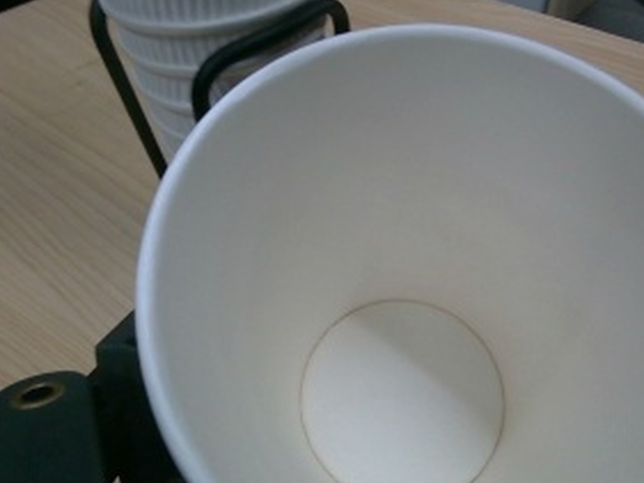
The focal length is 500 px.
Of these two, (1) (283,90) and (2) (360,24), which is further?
(2) (360,24)

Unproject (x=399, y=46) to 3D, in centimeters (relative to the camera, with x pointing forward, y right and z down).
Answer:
(7.4, 1.2, -2.9)

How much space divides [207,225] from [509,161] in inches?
1.95

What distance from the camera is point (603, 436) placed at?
72 millimetres

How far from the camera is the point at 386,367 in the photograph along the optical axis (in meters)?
0.119

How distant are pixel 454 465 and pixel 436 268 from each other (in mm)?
44

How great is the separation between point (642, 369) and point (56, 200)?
0.325m

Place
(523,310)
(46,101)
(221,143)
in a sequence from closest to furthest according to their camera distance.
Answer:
(221,143) < (523,310) < (46,101)

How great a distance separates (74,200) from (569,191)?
30.3 cm

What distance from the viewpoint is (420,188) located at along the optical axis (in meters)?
0.091

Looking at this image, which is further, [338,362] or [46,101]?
[46,101]

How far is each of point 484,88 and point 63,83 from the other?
409 mm

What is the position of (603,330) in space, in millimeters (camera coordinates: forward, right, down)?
(77, 47, 15)

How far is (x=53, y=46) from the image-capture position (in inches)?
17.51

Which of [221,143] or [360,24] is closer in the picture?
[221,143]

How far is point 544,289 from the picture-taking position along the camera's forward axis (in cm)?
8.8

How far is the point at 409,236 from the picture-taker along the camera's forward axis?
0.100 meters

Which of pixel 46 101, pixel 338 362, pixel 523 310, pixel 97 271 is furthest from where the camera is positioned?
pixel 46 101

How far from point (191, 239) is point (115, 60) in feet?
0.548

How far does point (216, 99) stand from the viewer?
0.179 meters

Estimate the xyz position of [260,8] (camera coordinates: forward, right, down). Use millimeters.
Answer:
(158, -19, -73)

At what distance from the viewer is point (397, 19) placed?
1.391 feet

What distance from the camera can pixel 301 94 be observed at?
0.076 meters
